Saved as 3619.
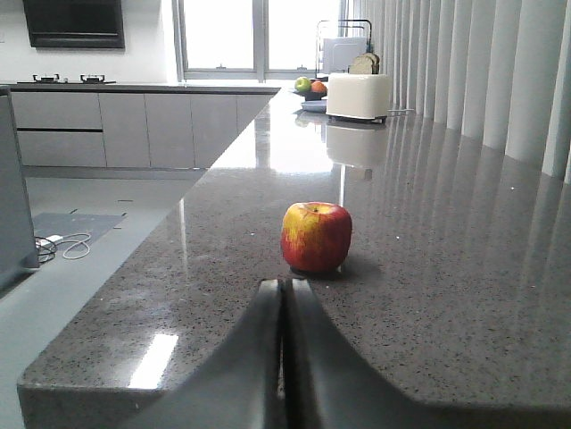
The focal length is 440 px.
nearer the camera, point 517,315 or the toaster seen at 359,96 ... point 517,315
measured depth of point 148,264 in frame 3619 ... 0.451 m
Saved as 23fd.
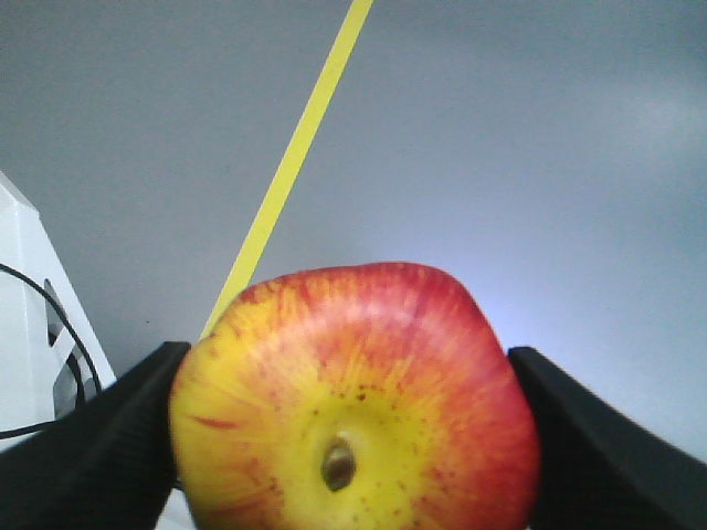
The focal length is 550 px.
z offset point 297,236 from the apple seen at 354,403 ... 0.964 m
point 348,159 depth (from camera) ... 1.024 m
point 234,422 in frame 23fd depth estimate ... 0.094 m
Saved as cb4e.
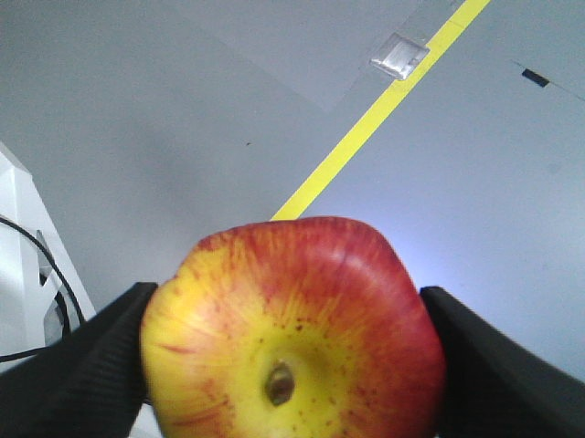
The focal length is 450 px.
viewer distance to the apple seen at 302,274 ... 0.101 m
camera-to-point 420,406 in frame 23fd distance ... 0.097 m
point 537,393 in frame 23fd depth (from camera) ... 0.103 m
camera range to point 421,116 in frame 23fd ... 1.228 m
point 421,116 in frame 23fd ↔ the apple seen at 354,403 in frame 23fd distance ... 1.186 m
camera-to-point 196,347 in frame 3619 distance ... 0.322 m
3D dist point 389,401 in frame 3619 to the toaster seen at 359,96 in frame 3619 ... 1.627 m
